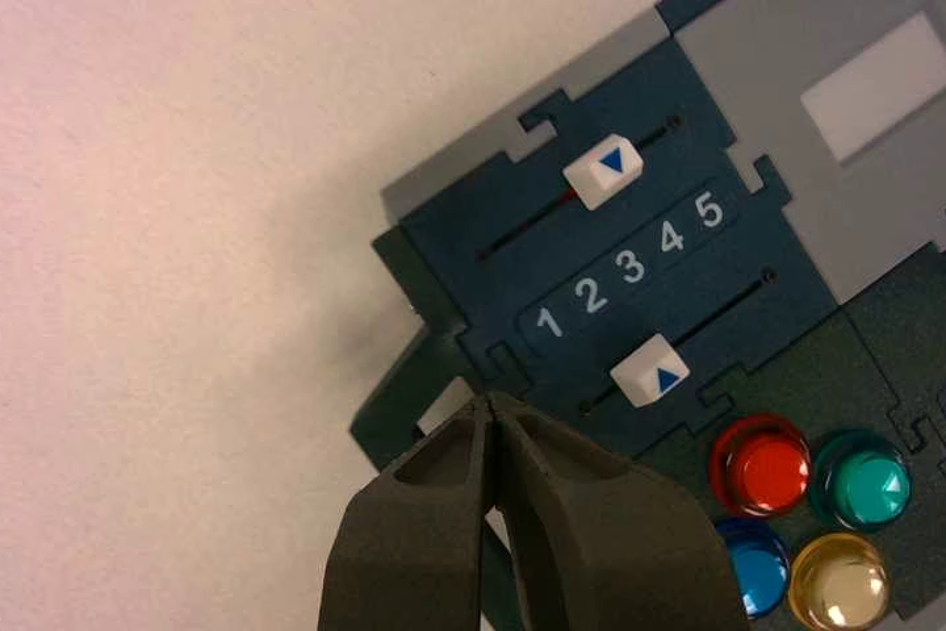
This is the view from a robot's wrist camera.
is the bottom slider at (648, 371) thinner than 4 centimeters across
(A) Yes
(B) No

(A)

In this picture, how far from the camera is the twin top slider at (603, 168)?
(A) 9.1 centimeters
(B) 43.0 centimeters
(C) 15.3 centimeters
(D) 25.6 centimeters

(C)

Report the point-to-point distance between the twin top slider at (603, 168) and the bottom slider at (648, 371).
(A) 10.0 centimeters
(B) 1.8 centimeters
(C) 5.7 centimeters
(D) 3.2 centimeters

(C)

What gripper opening do I need for the twin top slider at (603, 168)?

1.9 centimeters.

Range to the bottom slider at (648, 371)?
(A) 32.6 centimeters
(B) 22.6 centimeters
(C) 15.7 centimeters

(C)

